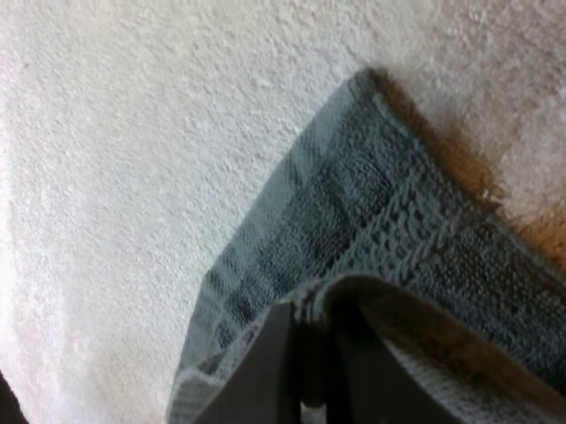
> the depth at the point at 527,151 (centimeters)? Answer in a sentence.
I'd estimate 14.0cm.
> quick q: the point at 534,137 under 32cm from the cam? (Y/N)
Y
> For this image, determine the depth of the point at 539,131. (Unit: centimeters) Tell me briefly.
Looks like 13.6cm.
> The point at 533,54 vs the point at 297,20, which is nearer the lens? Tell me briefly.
The point at 533,54, it seems.
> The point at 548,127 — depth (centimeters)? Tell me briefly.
13.5cm.
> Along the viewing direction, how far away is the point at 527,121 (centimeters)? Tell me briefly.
13.7cm from the camera.
